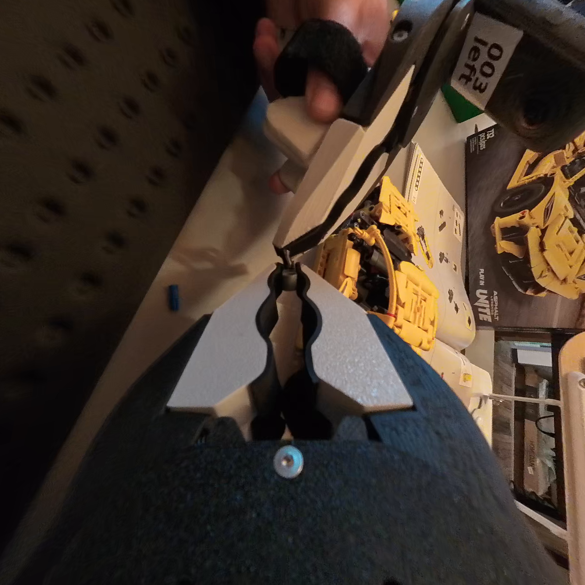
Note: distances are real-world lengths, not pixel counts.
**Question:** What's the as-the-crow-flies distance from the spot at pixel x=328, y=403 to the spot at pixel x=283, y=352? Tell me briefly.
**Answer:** 12.8 cm or so.

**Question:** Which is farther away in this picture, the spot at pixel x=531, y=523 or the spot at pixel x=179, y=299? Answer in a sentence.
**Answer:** I'd go with the spot at pixel x=531, y=523.

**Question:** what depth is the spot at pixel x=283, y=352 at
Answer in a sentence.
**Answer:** That's 19.6 cm.

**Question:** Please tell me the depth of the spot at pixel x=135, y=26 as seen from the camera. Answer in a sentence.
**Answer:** It's 12.4 cm away.

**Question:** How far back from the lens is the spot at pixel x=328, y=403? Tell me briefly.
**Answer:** Estimated at 6.9 cm.

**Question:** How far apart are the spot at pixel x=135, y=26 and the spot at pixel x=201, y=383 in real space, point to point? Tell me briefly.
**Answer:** About 17.8 cm.

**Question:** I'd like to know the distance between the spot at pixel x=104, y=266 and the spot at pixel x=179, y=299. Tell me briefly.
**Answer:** Close to 4.5 cm.

